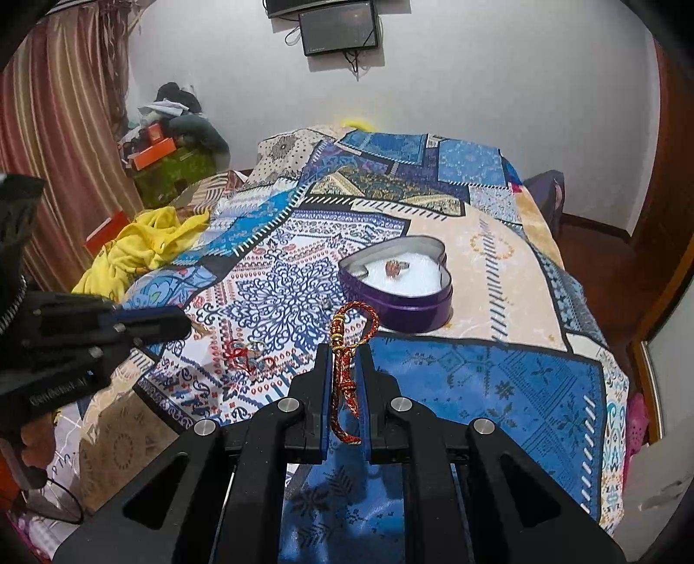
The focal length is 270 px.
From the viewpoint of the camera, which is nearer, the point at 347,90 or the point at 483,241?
the point at 483,241

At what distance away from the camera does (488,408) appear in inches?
5.18

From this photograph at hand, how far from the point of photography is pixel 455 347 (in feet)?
0.566

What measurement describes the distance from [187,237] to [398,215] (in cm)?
49.4

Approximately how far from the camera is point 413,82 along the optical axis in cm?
104.9

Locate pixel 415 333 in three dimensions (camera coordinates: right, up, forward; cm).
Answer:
(5.9, -3.5, 19.5)

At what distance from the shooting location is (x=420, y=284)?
0.699 feet

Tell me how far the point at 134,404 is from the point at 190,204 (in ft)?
3.590

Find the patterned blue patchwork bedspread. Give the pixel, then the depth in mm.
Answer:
(499, 391), 137 mm

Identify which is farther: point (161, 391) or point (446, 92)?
point (446, 92)

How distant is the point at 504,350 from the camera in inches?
6.26

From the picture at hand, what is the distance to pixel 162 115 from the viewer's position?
3.801ft

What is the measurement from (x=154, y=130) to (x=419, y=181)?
1.511 metres

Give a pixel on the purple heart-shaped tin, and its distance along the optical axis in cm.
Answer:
[404, 284], 21.7 cm

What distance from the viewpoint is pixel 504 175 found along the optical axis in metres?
0.572

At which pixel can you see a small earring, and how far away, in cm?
(328, 304), 23.6 cm

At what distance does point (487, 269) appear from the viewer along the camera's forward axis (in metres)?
0.237

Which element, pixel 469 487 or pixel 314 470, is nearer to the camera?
pixel 469 487

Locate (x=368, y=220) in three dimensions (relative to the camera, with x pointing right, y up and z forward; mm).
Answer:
(40, 86, 338)

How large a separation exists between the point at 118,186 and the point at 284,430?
78.84 inches

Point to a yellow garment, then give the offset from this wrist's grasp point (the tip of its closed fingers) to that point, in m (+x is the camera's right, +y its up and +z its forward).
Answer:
[138, 247], offset (-0.511, 0.136, 0.414)
